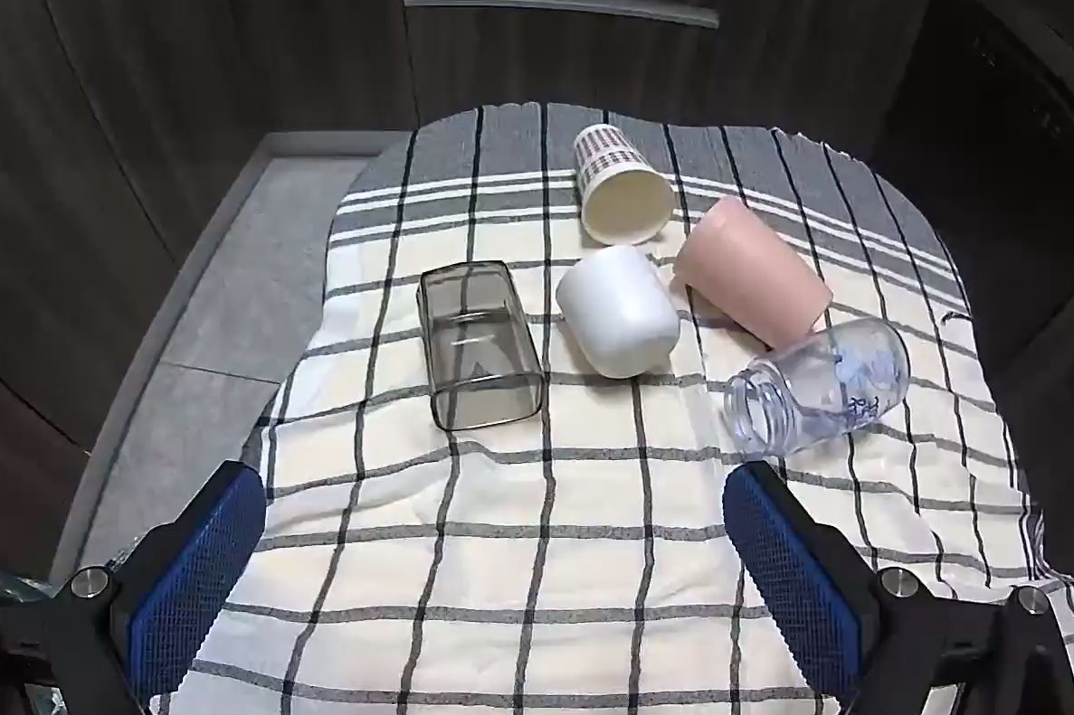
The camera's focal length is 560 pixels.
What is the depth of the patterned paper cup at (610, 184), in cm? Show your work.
Actual size: about 6.8 cm
Endpoints: (576, 188), (666, 178)
Size in the image = sqrt((666 - 576)^2 + (188 - 178)^2) = 91 px
Distance from the camera = focal length * actual size / size in the image = 560 * 6.8 / 91 = 41.8 cm
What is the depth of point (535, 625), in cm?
26.4
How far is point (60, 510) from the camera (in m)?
0.639
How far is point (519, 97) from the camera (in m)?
1.069
